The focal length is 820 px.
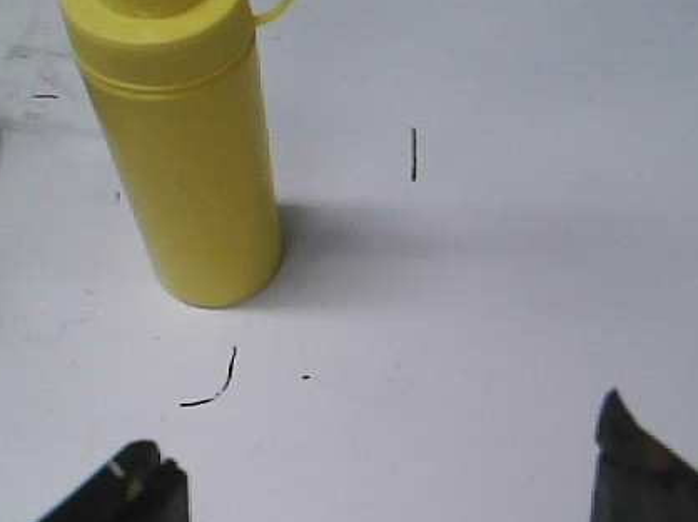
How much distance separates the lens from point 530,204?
0.431 m

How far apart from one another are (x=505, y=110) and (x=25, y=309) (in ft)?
0.900

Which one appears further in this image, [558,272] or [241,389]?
[558,272]

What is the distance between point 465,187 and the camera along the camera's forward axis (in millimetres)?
436

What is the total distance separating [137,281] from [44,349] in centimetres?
5.3

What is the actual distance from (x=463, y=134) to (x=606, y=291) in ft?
0.394

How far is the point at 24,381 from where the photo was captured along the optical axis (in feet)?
1.229

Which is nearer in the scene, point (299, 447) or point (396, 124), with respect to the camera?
point (299, 447)

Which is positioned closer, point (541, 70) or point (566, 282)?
point (566, 282)

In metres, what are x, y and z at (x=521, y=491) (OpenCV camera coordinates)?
(0.073, 0.097, 0.346)

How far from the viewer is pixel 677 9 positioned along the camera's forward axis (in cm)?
51.3

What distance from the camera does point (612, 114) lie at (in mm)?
465

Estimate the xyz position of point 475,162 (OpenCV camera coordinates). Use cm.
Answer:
(6.9, -5.4, 44.6)

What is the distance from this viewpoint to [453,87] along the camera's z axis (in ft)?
1.565

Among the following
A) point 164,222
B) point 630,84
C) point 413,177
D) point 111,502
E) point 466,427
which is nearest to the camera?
point 111,502

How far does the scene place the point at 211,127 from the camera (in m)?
0.293

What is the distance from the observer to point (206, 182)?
0.316 metres

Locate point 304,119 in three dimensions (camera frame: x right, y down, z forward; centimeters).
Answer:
(-2.5, -8.0, 46.3)

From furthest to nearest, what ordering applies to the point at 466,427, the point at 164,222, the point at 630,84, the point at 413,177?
the point at 630,84 → the point at 413,177 → the point at 466,427 → the point at 164,222

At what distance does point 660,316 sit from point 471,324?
0.091 metres

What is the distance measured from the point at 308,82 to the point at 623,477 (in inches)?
15.90

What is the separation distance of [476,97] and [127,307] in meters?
0.227

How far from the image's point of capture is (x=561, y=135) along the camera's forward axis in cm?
45.6
